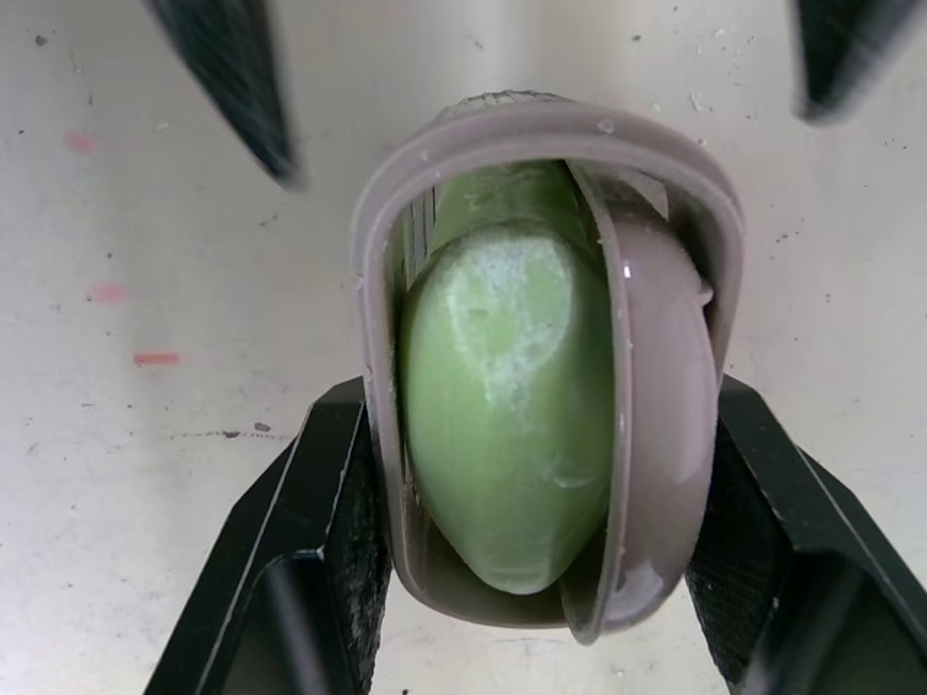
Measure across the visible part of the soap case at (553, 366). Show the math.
Real size ≈ 3.8 cm
Edges: (363, 337), (718, 392)
Size in pixels = √((718 − 363)² + (392 − 337)²) = 359 px
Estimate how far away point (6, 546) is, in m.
0.150
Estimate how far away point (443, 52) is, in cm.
12.5
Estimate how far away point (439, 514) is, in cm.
6.5
